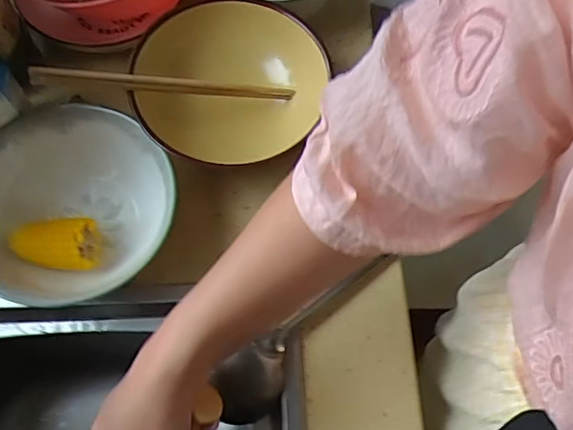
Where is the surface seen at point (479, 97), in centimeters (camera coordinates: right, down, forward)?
(8.2, -5.0, 22.5)

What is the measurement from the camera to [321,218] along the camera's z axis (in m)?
0.31

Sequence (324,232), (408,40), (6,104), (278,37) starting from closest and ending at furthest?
1. (408,40)
2. (324,232)
3. (6,104)
4. (278,37)

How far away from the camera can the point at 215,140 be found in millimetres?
527

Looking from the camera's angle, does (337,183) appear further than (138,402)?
No

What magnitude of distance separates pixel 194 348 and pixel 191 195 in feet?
0.62

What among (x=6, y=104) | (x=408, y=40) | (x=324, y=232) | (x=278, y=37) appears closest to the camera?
(x=408, y=40)

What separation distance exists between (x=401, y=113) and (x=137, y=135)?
270 mm

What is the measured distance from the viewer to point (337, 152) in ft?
0.93

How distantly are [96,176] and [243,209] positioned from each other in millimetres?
135

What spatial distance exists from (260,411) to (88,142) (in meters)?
0.28

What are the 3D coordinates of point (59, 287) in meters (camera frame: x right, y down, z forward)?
(-0.184, 0.059, 0.430)

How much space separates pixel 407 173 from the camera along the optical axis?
0.27 meters

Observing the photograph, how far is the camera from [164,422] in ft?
1.09

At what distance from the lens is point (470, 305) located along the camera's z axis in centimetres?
43.5

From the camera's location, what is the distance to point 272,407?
1.462 feet

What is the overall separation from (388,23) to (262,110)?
0.26 m

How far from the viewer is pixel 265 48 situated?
50.9 cm

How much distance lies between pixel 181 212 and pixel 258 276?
18.0 cm

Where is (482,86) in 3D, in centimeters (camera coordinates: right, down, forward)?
(8.2, -5.4, 22.2)

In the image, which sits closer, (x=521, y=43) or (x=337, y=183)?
(x=521, y=43)

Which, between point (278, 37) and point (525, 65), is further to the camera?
point (278, 37)

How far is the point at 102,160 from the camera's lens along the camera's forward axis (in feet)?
1.55
